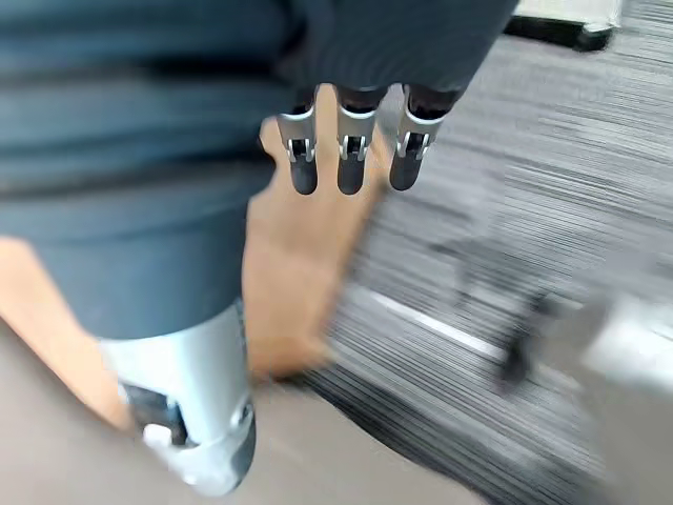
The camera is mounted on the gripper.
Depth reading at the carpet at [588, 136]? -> About 57.3 cm.
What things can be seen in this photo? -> Robot hand with dark covering and metallic fingers, tan surface, beige surface, grey striped floor, blurry pale objects
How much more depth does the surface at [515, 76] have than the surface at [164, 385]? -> About 54.7 cm.
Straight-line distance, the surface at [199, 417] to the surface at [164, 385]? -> About 1.5 cm.
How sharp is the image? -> The three small fingertips are fairly sharp, but most of the background is motion-blurred.
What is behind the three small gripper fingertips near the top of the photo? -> A tan or orange-brown surface is behind them, with grey striped flooring beside it.
